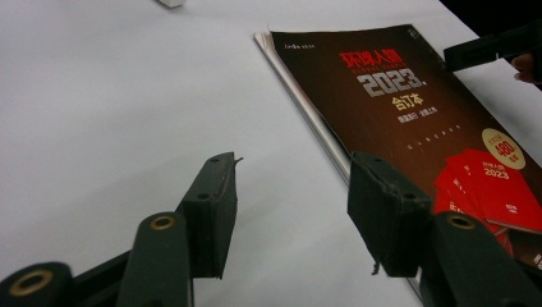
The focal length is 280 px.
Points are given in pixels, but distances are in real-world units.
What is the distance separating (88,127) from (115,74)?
3.9 centimetres

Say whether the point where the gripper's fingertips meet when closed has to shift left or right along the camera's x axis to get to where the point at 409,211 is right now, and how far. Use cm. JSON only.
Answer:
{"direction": "right", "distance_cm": 2.5}

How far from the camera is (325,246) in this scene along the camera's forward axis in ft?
0.488

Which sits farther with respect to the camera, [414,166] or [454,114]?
[454,114]

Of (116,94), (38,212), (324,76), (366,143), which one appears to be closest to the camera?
(38,212)

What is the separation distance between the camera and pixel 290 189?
0.160 meters

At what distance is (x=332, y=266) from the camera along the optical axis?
144mm

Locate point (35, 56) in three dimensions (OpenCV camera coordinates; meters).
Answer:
(-0.128, -0.053, 0.150)

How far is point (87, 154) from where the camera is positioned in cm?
13.2

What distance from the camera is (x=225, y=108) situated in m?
0.175

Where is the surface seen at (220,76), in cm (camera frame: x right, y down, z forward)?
(-3.4, -5.3, 18.8)

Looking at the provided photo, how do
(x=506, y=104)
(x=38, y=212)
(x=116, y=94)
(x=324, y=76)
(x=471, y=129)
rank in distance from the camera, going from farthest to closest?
1. (x=506, y=104)
2. (x=471, y=129)
3. (x=324, y=76)
4. (x=116, y=94)
5. (x=38, y=212)

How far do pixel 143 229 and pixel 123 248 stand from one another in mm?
66

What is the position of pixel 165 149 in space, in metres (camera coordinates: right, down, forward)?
(-0.056, -0.003, 0.148)

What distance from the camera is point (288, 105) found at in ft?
0.640

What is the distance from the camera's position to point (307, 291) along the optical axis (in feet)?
0.438

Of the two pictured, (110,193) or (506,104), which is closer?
(110,193)

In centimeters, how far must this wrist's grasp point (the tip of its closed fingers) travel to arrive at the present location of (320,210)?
5.6

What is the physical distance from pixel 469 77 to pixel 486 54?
7.5cm

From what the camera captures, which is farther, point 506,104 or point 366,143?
point 506,104

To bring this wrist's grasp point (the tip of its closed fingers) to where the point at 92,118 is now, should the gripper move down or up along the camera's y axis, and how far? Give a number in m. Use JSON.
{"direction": "up", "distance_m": 0.026}

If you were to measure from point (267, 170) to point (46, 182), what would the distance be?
4.13 inches

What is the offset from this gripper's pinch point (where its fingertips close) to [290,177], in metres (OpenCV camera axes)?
(0.003, 0.006, 0.051)

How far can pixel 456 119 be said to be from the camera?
10.12 inches

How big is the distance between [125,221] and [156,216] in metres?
0.065

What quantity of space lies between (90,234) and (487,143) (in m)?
0.311

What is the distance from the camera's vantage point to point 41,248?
10.8 centimetres
